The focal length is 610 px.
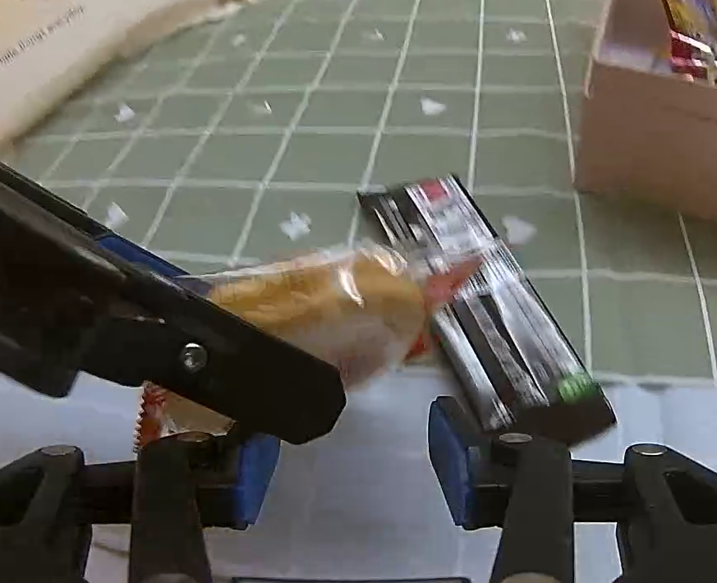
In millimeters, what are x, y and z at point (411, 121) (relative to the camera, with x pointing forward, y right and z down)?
(319, 28, -91)

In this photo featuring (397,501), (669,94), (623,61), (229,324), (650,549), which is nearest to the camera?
(650,549)

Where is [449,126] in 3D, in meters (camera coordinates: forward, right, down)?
(0.312, 0.048, -0.086)

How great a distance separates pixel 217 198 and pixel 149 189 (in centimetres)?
4.4

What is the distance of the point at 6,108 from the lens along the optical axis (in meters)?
0.346

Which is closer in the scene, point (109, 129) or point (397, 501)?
point (397, 501)

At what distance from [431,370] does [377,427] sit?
29mm

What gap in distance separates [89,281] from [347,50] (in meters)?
0.333

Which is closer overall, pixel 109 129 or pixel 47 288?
pixel 47 288

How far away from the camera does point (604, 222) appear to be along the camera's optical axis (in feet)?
0.824

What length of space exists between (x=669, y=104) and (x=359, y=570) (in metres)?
0.207

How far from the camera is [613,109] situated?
0.751 ft

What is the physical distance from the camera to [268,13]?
0.448 metres

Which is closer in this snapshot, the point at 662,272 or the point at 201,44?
the point at 662,272

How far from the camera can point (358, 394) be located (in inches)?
8.42

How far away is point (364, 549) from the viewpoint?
17.6cm

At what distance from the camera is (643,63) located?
339 mm

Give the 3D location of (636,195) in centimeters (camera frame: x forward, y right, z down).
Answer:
(25.3, 12.5, -4.2)

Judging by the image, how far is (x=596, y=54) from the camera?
0.221 metres

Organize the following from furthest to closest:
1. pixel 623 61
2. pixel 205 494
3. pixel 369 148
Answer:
pixel 623 61 → pixel 369 148 → pixel 205 494

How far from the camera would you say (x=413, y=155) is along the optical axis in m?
0.298

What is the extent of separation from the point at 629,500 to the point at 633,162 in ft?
0.661

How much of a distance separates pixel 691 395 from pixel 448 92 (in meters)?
0.219
